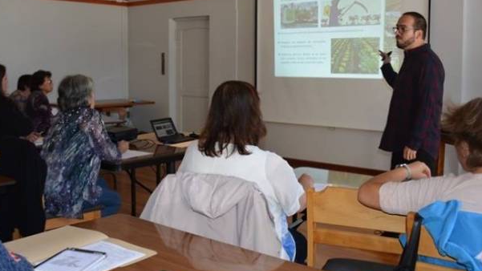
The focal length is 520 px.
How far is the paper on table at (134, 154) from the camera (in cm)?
363.8
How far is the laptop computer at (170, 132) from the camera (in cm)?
432.0
